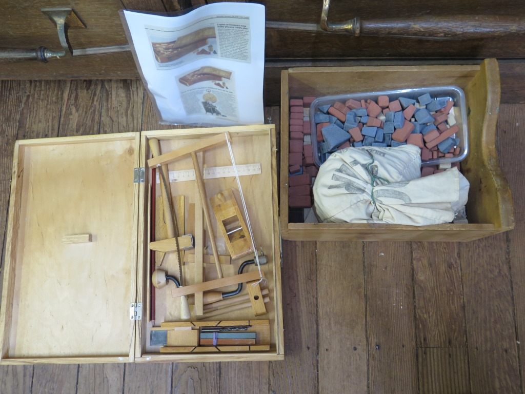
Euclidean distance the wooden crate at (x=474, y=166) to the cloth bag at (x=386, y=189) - 22 cm
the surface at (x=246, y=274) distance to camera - 108 cm
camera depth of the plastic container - 117 cm
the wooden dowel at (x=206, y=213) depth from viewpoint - 111 cm
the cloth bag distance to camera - 101 cm
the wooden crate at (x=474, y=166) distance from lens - 109 cm
